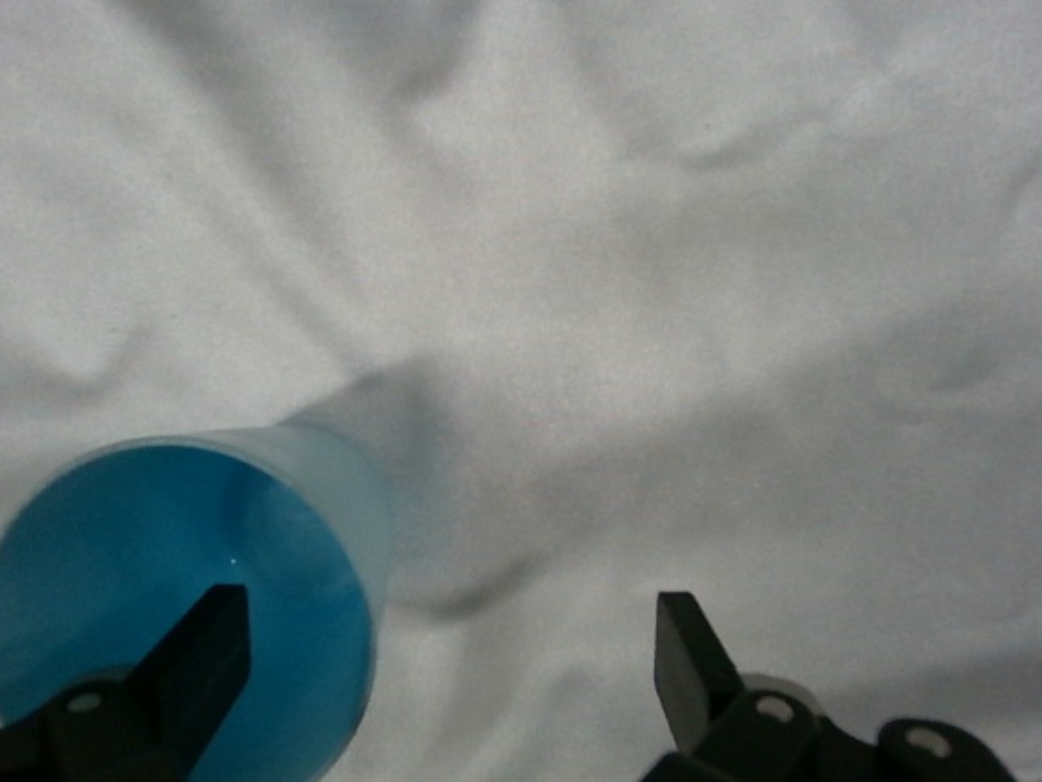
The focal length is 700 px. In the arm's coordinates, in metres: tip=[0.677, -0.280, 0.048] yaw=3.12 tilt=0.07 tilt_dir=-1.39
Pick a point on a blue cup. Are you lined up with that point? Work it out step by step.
Blue cup: at (278, 512)
Spot straight below the gripper: (464, 564)
Offset right in the image ~ -0.055 m
Offset up in the image ~ 0.016 m
Image right, in the arm's axes = (cos(yaw), sin(yaw)) = (cos(3.12), sin(3.12)) = (-1.000, 0.022)
Image up, in the arm's axes = (-sin(yaw), cos(yaw)) = (-0.022, -1.000)
Move = offset right * image right + offset up * image up = -0.055 * (-1.000, 0.022) + 0.016 * (-0.022, -1.000) = (0.055, -0.017) m
Goal = tip + move = (0.677, -0.280) + (0.055, -0.017) = (0.732, -0.297) m
Distance to move = sqrt(0.055**2 + (-0.017)**2) = 0.058 m
Lined up (within 0.02 m)? 0.058 >= 0.02, so no
